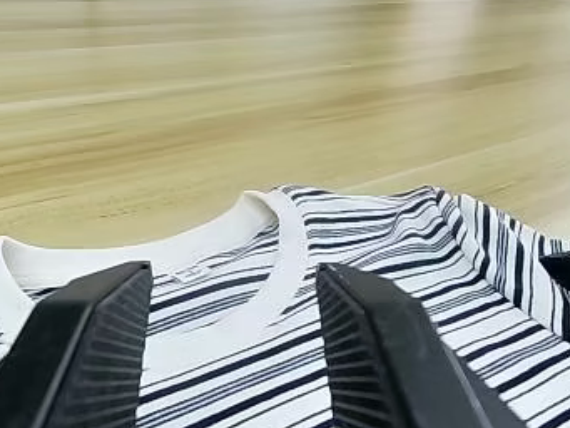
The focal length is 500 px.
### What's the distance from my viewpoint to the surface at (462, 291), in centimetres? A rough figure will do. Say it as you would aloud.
twenty-five centimetres

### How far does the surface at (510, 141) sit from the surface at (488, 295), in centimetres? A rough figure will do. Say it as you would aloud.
twenty-three centimetres

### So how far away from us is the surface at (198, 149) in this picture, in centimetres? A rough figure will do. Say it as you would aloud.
thirty-six centimetres

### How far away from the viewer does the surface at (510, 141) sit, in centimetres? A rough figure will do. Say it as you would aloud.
forty-five centimetres

